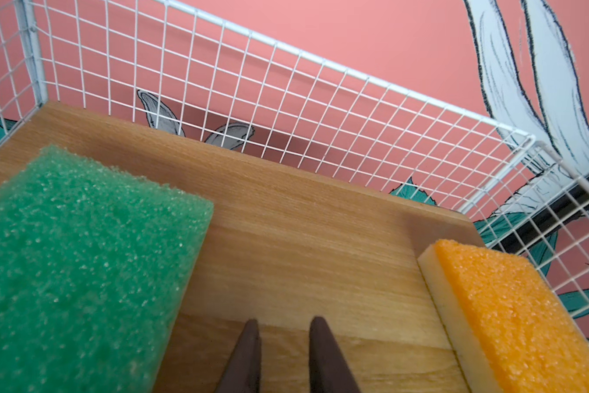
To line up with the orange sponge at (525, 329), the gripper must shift right.
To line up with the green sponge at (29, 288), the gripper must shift left.
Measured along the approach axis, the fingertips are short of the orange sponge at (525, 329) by 2.8 centimeters.
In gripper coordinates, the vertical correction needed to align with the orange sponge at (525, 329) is 3.8 centimeters down.
